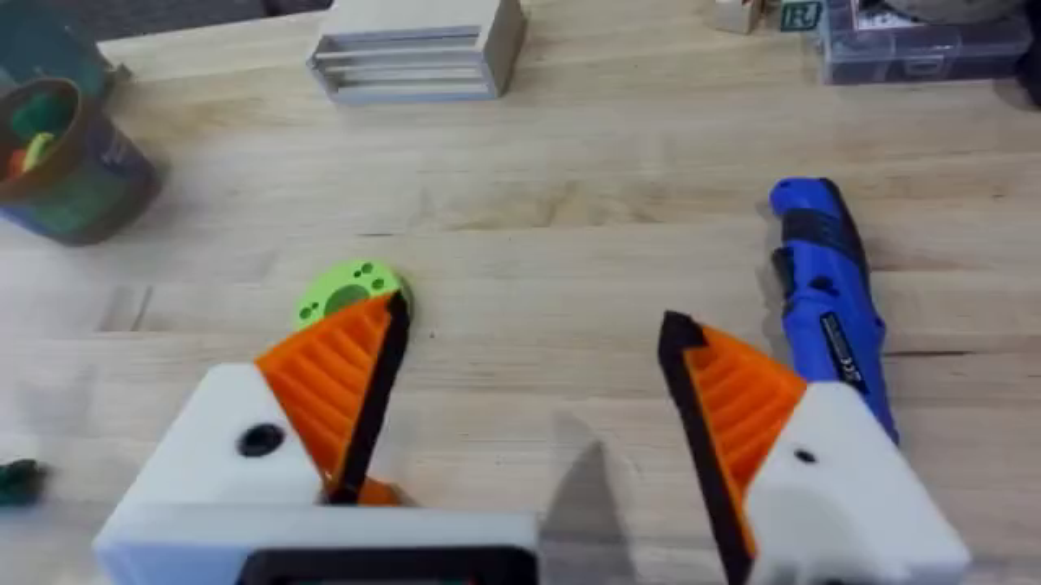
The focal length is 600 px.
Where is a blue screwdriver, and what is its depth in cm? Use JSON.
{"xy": [830, 301], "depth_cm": 35.0}
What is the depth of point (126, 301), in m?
0.54
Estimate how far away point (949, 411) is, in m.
0.34
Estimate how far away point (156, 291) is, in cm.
53.2
